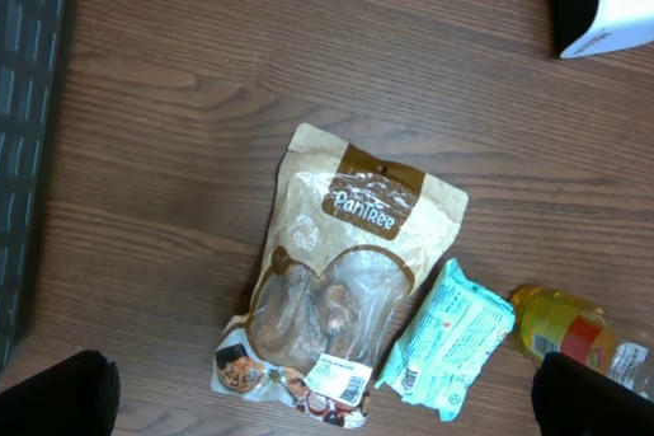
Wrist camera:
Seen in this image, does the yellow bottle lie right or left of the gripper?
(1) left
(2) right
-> 2
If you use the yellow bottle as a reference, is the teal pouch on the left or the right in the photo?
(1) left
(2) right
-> 1
